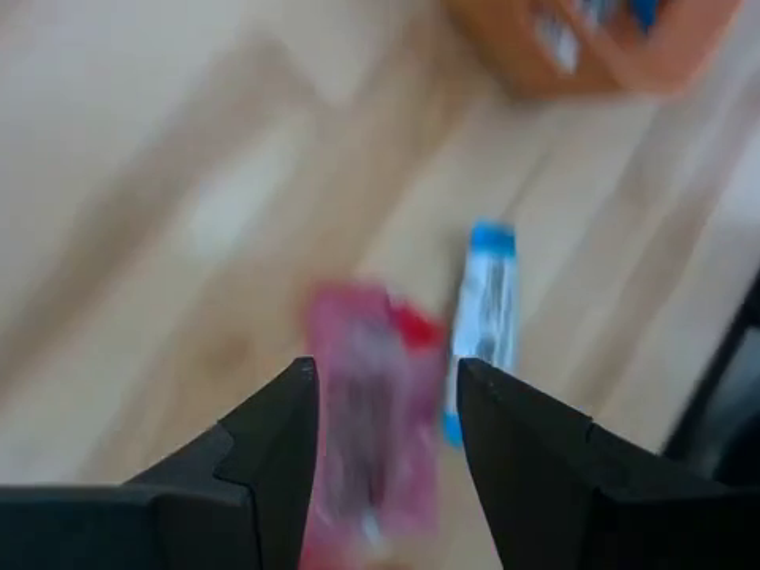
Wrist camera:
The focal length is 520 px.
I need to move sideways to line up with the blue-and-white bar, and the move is 48 mm to the right.
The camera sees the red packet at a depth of 211 mm.
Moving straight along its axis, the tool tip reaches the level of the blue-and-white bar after 103 mm.
